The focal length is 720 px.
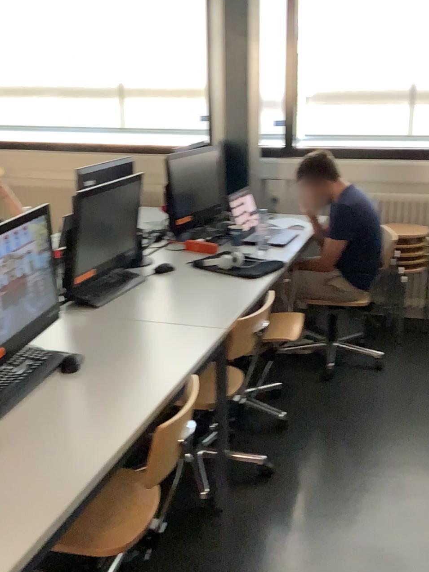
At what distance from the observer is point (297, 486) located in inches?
113

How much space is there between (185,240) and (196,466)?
1.27m

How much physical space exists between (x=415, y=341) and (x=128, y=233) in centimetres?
227

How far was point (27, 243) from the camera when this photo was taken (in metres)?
2.22

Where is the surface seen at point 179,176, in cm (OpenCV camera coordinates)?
(-19, -58, 382)

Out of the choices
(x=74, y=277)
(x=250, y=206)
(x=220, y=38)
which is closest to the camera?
(x=74, y=277)

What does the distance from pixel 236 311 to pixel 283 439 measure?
0.85 metres

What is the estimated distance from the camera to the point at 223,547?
8.19ft

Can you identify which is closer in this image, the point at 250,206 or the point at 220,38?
the point at 250,206

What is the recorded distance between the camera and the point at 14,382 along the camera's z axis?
207cm

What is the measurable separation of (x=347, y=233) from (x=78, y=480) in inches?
97.0

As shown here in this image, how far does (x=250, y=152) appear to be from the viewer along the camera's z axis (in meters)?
4.59

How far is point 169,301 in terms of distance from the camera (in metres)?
2.86

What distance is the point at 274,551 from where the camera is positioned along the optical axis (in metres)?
2.47

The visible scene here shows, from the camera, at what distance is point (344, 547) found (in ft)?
8.14

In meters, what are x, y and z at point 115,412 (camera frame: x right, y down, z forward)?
(-0.27, 0.34, 1.92)

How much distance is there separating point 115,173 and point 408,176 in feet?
7.83

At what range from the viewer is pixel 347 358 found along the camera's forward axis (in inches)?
163

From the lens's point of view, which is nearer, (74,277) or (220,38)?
(74,277)

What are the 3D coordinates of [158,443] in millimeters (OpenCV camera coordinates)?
(-224, 634, 2890)

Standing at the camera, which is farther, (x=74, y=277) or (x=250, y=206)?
(x=250, y=206)

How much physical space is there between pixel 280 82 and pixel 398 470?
2.70 meters

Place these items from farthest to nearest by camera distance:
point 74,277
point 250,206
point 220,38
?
point 220,38 > point 250,206 > point 74,277
